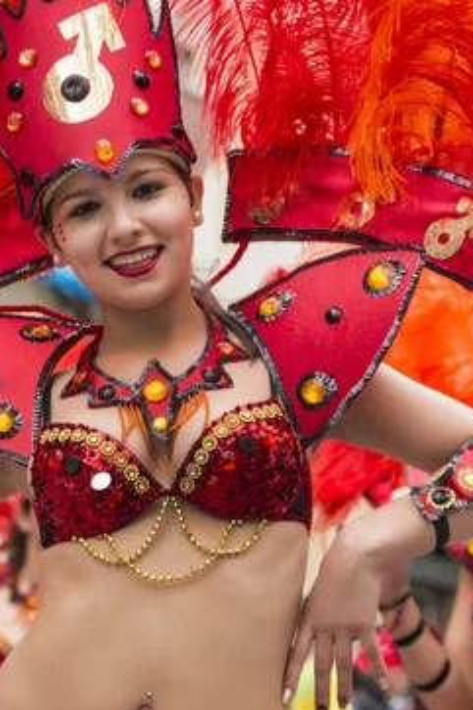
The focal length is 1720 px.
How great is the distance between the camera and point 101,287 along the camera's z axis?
2570mm

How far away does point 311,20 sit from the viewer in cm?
285

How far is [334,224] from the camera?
282 centimetres

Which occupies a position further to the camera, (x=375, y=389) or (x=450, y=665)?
(x=450, y=665)

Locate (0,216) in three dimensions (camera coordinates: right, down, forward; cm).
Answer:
(-40, -23, 288)

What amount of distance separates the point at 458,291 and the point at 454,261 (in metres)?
1.07

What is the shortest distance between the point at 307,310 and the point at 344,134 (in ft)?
1.21

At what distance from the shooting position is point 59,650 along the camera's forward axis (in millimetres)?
2485

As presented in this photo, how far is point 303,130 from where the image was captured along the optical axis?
2.86 meters

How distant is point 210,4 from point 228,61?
10 centimetres

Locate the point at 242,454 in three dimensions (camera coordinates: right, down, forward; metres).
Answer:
(0.01, 0.14, 2.47)

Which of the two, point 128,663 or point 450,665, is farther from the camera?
point 450,665

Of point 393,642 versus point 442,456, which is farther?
point 393,642

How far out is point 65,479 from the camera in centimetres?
249

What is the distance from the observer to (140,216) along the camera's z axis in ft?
8.32

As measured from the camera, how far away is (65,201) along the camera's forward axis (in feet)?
8.50

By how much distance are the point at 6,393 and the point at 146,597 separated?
0.42 meters

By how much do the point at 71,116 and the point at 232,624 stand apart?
2.58 ft

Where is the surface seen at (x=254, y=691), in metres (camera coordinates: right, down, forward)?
(0.03, 0.48, 2.47)

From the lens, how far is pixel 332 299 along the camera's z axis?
266 centimetres

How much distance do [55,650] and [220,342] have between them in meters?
0.53
